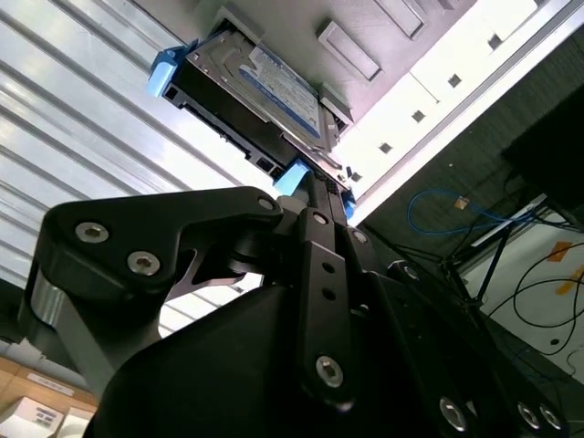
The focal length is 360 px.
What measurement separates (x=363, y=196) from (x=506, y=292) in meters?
1.282

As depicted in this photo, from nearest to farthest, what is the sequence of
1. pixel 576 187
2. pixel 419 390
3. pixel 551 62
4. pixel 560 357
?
1. pixel 419 390
2. pixel 576 187
3. pixel 551 62
4. pixel 560 357

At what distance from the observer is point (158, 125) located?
0.331 metres

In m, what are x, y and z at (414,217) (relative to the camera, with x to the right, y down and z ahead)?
(0.455, 0.002, 1.328)

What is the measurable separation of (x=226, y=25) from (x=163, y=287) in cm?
23.0

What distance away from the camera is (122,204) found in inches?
3.33

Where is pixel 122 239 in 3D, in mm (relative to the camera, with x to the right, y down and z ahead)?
(-36, 5, 76)

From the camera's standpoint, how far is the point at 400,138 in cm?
33.3

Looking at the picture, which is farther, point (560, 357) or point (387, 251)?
point (560, 357)

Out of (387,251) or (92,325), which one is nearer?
(92,325)

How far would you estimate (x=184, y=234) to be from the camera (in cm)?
9.0

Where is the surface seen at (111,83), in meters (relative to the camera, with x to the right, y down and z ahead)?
(-0.156, -0.117, 0.312)

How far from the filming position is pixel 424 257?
139.5 centimetres

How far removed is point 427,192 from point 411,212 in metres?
0.095

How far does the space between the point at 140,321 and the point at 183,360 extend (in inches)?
0.71

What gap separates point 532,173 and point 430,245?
1.433ft

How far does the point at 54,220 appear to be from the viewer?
72 mm

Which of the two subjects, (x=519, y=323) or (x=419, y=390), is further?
(x=519, y=323)

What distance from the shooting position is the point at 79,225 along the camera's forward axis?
0.074 meters

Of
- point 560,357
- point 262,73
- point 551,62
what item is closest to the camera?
point 262,73

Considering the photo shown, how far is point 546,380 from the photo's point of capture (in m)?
1.680

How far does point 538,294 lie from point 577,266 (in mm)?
162

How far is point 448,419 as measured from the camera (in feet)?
0.208
